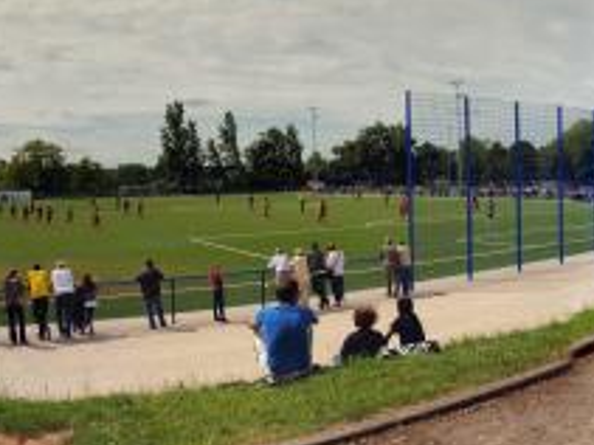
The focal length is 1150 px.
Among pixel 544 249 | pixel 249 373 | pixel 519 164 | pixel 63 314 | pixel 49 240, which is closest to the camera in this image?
pixel 249 373

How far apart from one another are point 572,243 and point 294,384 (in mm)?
26658

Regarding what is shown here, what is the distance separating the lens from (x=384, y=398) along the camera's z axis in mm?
8639

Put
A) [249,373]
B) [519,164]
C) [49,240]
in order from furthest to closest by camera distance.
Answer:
[49,240]
[519,164]
[249,373]

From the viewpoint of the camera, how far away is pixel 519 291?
845 inches

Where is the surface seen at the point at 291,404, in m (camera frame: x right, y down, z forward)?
(-0.04, 1.40, 8.96)

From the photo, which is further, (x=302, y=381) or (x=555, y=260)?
(x=555, y=260)

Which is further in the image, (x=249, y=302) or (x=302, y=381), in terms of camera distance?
(x=249, y=302)

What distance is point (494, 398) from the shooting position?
854cm

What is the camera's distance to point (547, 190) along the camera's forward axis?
75015mm

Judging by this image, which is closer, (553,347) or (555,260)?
(553,347)

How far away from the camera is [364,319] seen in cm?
1147

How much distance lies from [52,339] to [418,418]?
474 inches

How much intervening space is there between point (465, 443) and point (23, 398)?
5857 mm

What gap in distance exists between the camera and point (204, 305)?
22.6 metres

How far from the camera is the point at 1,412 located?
9.99 m

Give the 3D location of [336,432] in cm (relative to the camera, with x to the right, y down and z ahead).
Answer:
(27, 143, 788)

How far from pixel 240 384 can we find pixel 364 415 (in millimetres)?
3209

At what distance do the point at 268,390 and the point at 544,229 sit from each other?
35497 mm

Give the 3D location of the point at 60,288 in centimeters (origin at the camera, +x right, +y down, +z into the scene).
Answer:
(-380, 107, 1923)

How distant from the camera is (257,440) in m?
7.99

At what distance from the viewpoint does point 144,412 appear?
383 inches

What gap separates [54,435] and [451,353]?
146 inches
